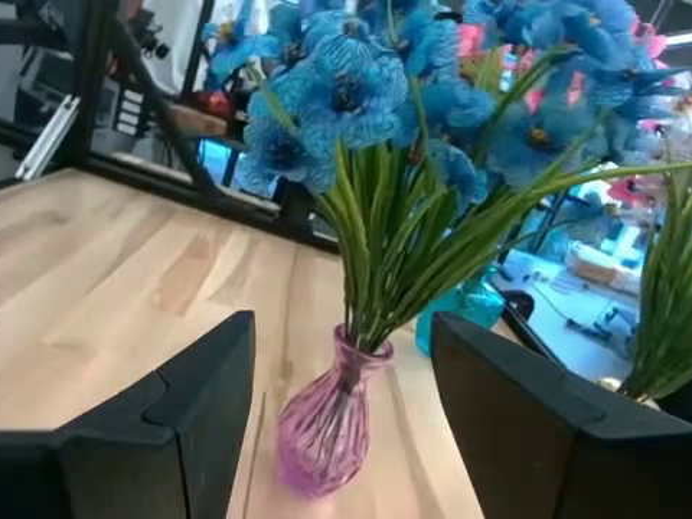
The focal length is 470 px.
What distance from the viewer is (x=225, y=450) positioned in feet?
0.26

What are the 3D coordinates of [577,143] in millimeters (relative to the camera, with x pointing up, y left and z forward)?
(47, -93, 196)

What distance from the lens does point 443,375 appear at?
0.330 ft

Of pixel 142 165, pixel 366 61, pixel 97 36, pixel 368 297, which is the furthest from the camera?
pixel 142 165

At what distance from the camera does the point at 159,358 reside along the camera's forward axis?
371 mm

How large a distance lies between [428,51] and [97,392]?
30.0 centimetres

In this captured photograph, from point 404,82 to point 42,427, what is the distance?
0.938 ft

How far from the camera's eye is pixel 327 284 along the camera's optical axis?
2.097 feet

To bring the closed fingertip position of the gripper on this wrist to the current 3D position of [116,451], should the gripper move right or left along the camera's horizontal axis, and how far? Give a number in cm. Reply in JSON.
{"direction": "left", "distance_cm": 2.3}

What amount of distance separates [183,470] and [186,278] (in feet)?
1.56

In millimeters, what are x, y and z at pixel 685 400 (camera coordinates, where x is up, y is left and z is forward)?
(-815, -1959, 2846)

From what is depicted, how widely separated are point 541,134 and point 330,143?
9.1cm

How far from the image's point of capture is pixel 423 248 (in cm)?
23.1

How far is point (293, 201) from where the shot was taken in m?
0.77

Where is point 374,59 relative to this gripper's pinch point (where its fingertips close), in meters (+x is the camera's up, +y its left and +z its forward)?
(0.089, -0.008, 0.058)

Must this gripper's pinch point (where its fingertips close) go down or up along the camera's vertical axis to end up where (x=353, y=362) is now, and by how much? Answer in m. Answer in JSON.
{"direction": "down", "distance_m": 0.042}

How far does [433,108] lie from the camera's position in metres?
0.20

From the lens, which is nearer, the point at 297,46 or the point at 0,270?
the point at 297,46

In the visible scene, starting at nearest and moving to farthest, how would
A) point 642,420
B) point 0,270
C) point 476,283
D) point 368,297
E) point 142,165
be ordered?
1. point 642,420
2. point 368,297
3. point 0,270
4. point 476,283
5. point 142,165

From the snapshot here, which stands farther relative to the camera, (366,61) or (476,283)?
(476,283)

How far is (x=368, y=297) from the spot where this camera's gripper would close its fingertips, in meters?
0.14

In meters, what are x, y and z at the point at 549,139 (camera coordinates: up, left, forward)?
(0.050, -0.084, 0.199)

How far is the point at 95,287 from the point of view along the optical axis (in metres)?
0.43

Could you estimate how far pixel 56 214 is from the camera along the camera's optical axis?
1.759ft

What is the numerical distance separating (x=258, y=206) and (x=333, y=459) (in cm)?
55.6

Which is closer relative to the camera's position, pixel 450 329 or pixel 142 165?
pixel 450 329

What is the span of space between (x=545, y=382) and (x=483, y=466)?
0.90 inches
